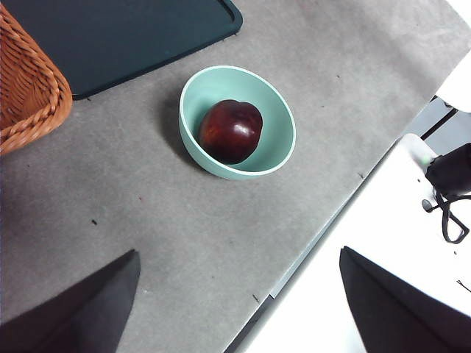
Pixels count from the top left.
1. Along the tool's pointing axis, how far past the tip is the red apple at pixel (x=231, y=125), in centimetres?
20.4
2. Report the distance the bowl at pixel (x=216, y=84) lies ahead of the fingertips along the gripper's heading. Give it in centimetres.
25.8
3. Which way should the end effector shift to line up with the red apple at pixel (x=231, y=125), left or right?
left
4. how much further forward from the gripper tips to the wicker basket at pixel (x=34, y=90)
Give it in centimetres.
16.1
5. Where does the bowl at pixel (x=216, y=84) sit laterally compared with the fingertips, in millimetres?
left by 27
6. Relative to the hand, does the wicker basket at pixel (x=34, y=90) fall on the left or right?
left
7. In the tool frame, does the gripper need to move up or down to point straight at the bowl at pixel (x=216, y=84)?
up
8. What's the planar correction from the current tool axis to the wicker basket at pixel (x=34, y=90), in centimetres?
left by 16.0; up by 4.3
